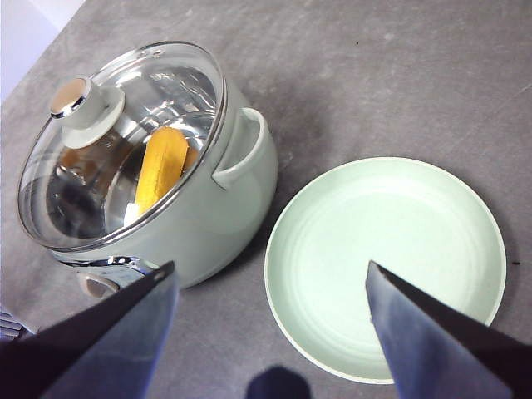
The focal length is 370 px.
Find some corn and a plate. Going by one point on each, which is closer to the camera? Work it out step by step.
Corn: at (167, 147), depth ≈ 40.9 cm
Plate: at (397, 212), depth ≈ 35.7 cm
Depths: 35.7 < 40.9
Closer: plate
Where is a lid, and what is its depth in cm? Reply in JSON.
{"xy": [131, 128], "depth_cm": 47.5}
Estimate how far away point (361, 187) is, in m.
0.38
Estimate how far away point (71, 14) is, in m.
1.00
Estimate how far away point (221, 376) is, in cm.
35.9
